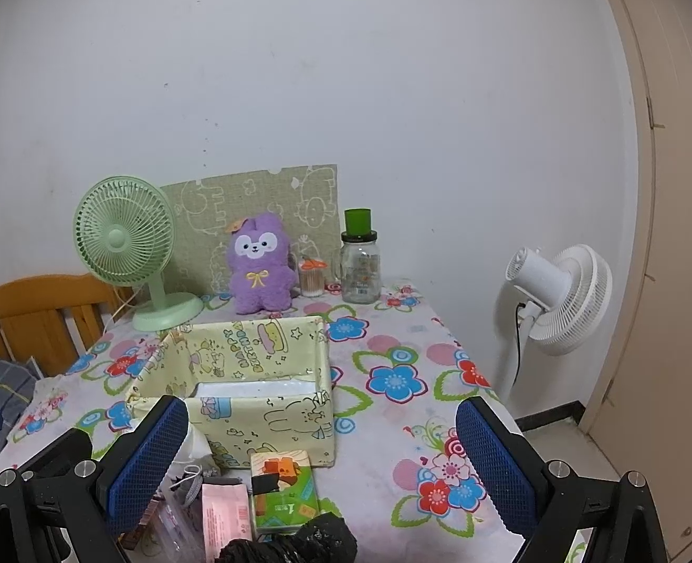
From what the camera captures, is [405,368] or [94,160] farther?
[94,160]

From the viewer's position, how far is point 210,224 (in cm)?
70.5

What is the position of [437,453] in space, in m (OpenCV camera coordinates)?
(0.097, 0.174, 0.290)

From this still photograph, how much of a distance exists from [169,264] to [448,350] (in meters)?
0.660

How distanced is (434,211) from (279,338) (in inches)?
21.05

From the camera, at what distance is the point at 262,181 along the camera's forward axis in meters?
0.691

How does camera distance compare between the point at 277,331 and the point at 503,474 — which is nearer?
the point at 503,474

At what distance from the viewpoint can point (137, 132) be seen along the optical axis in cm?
60.2

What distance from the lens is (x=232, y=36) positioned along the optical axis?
0.561 meters

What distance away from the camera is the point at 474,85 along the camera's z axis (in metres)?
0.664

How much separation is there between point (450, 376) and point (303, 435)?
0.237 meters

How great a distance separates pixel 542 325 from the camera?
0.683 metres

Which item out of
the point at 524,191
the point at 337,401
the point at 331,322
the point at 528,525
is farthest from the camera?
the point at 524,191

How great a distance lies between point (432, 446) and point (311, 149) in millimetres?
627

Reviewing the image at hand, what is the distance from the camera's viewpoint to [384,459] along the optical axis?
289mm

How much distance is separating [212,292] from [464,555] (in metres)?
0.747

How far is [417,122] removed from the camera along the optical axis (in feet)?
2.248

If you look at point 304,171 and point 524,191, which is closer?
point 304,171

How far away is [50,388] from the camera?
0.364 metres

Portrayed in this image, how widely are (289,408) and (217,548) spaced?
0.135 metres

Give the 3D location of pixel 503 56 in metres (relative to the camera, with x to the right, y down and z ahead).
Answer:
(0.433, -0.609, 0.637)

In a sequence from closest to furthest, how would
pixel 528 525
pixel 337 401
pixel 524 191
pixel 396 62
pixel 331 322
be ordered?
pixel 528 525, pixel 337 401, pixel 331 322, pixel 396 62, pixel 524 191

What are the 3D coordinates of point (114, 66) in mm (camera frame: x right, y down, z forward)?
(-563, -567, 524)
